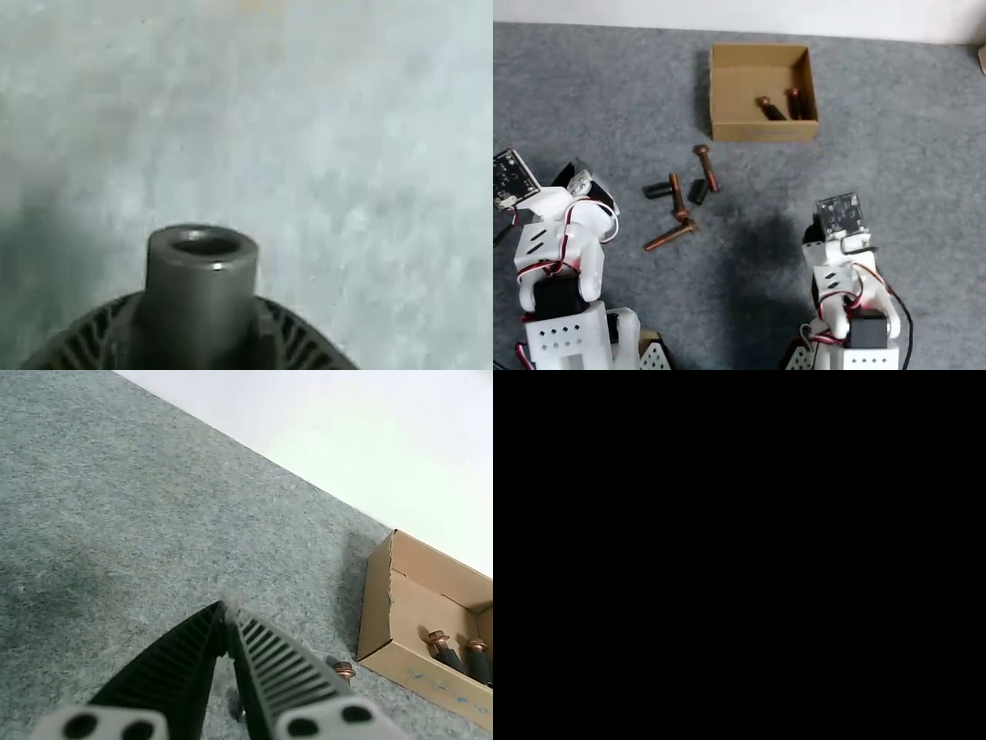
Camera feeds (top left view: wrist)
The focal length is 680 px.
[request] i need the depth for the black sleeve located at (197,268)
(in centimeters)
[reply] I'd estimate 11.0 cm.
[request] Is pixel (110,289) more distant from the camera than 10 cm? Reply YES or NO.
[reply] YES
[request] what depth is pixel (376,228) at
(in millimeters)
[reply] I'd say 227 mm.
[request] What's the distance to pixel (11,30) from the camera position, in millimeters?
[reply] 231 mm from the camera.
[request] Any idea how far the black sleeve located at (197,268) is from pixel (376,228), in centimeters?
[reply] The distance is about 12.8 cm.
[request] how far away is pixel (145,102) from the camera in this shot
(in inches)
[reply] 9.0 in, roughly.
